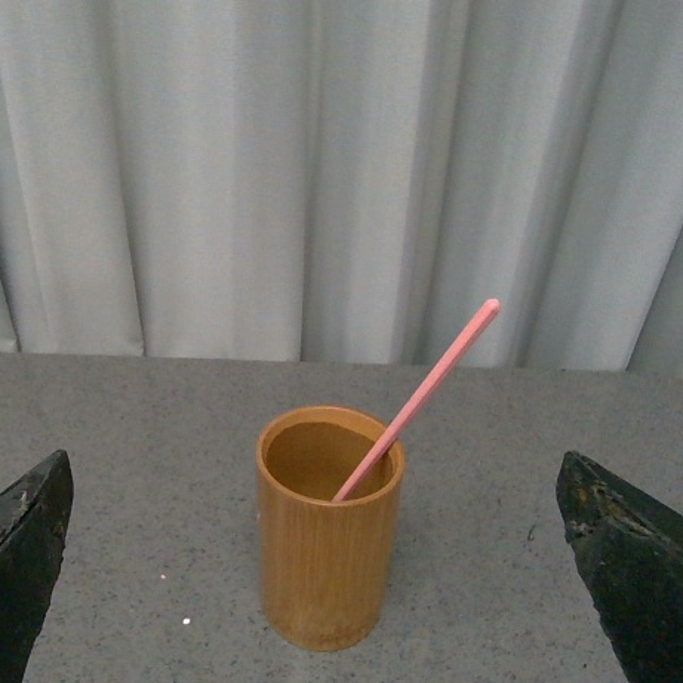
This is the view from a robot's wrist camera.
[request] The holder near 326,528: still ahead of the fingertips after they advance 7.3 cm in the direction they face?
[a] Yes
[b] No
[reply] a
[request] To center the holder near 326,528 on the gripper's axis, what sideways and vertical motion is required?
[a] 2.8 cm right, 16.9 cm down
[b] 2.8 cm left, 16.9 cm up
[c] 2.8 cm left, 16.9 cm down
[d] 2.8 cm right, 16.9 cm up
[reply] a
